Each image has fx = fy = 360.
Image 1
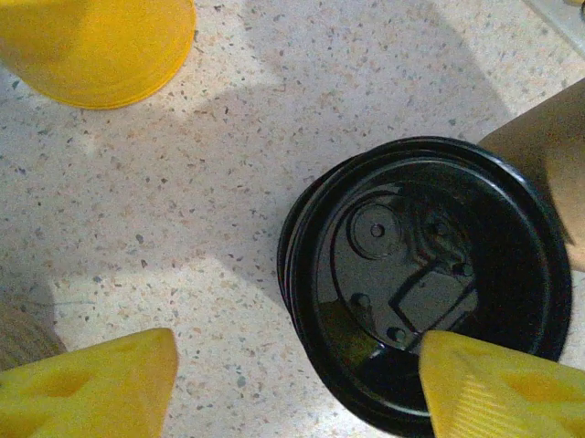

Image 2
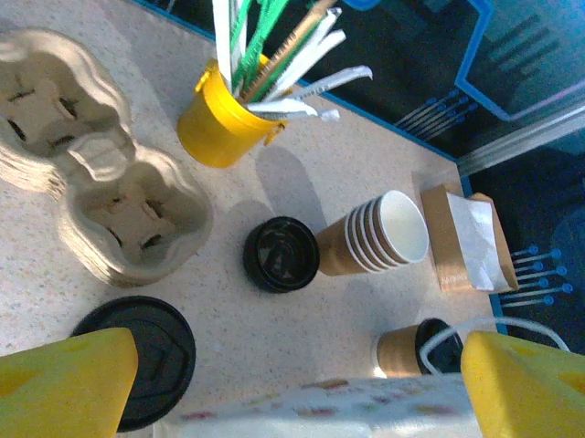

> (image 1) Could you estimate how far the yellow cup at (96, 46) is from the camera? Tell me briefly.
It's roughly 122mm from the lens.
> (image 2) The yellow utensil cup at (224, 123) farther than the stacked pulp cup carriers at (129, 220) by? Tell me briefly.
60mm more distance.
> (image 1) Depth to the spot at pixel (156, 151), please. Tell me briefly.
170mm or so.
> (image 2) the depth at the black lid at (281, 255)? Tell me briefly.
It's roughly 432mm from the lens.
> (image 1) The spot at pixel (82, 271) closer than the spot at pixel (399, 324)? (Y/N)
N
